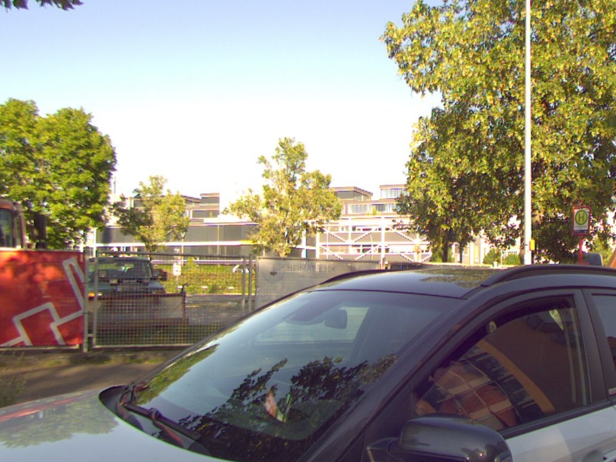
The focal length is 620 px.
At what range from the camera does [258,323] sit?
2530mm

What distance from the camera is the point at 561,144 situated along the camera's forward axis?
15281 millimetres

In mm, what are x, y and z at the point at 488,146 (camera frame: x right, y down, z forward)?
(4764, -2149, 16042)

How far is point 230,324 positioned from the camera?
281 cm

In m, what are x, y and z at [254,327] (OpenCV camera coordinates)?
(-0.21, 0.38, 2.54)

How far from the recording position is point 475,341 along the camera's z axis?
3.67 metres

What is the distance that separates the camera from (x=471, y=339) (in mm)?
3522

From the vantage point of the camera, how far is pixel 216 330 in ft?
9.23

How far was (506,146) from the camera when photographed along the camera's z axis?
1666cm

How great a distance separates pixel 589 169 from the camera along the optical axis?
1466 centimetres

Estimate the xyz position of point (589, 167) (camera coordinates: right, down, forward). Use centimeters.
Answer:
(696, -153, 1470)

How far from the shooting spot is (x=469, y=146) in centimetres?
1619
